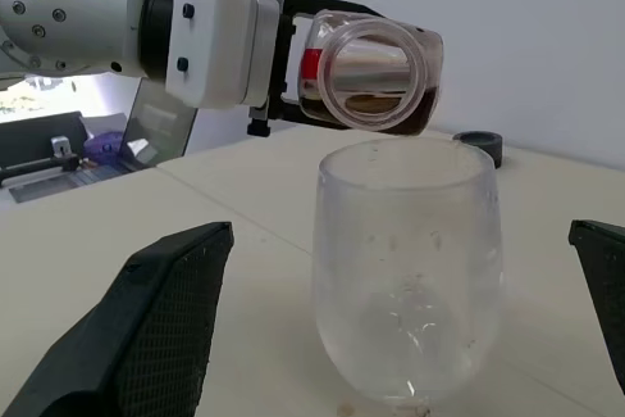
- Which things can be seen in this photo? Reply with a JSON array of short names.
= ["clear cup", "clear container with dark liquid", "robot arm", "black gripper fingers", "black round cap", "table", "purple object"]
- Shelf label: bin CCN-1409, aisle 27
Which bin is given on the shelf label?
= The bin on the shelf label is CCN-1409.
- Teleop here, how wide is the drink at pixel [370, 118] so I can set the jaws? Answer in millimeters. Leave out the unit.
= 53
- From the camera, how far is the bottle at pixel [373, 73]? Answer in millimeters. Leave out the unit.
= 187
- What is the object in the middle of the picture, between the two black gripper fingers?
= It is a clear, stemless cup with a rounded shape.
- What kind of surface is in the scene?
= It is a pale, cream-coloured tabletop with a visible seam.
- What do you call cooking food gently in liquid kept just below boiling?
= Simmering
